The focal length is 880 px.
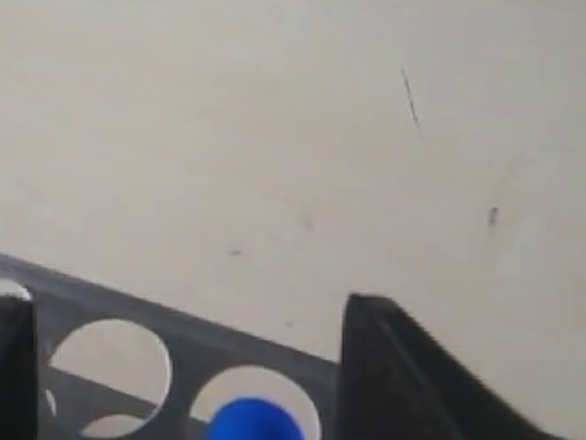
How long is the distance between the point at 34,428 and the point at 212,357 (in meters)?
0.048

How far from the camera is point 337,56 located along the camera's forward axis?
1.115ft

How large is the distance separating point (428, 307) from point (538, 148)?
82mm

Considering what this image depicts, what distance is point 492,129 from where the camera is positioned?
31.9 cm

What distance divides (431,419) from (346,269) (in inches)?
7.30

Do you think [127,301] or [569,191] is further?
[569,191]

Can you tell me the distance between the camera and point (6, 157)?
0.964ft

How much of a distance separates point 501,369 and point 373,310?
0.505 feet

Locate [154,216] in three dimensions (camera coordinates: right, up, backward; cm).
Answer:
(-4.5, 0.1, -28.2)

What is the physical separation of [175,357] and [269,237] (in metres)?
0.121

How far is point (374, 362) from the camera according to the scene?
0.347 ft

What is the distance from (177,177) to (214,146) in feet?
0.064

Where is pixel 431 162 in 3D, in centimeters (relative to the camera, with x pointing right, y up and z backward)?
(4.7, 2.0, -30.7)

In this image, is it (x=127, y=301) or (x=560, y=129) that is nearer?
(x=127, y=301)

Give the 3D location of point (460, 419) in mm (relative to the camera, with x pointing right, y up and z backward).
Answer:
(16, -19, -90)

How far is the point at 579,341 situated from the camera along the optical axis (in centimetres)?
26.6

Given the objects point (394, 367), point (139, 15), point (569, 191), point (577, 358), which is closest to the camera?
point (394, 367)

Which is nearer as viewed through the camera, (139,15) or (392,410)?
(392,410)

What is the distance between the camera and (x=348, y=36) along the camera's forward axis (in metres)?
0.347

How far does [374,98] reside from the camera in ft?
1.066

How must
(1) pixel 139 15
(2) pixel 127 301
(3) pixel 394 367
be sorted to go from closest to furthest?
1. (3) pixel 394 367
2. (2) pixel 127 301
3. (1) pixel 139 15

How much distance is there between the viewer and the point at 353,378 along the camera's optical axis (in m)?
0.115

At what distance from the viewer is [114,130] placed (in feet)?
1.002
